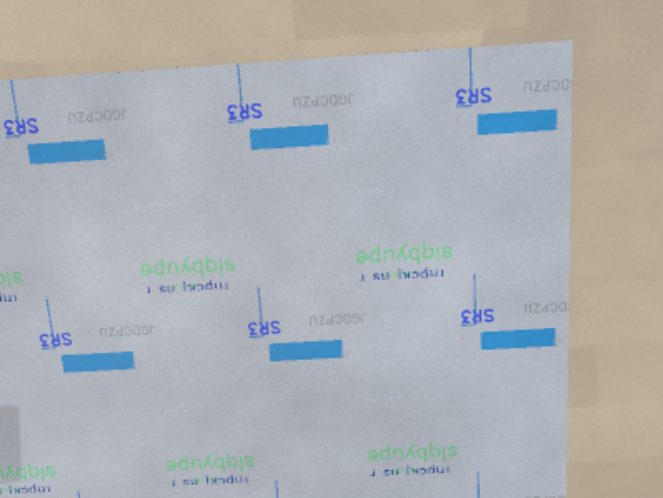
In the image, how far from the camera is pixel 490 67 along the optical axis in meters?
0.219

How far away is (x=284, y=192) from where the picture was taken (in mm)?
227

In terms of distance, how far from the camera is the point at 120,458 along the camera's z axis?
0.805 feet

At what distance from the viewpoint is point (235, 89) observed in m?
0.222

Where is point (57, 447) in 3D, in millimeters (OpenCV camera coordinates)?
(-84, 61, 245)

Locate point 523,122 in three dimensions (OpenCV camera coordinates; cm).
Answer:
(5.2, -3.4, 22.2)

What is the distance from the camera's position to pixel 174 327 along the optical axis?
0.236 meters

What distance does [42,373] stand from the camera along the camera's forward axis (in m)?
0.240

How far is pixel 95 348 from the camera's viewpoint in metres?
0.238

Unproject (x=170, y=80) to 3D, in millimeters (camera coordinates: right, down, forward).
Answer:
(-43, -45, 221)

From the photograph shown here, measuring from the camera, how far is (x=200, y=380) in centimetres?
24.0

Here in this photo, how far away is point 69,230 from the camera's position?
23.1 centimetres
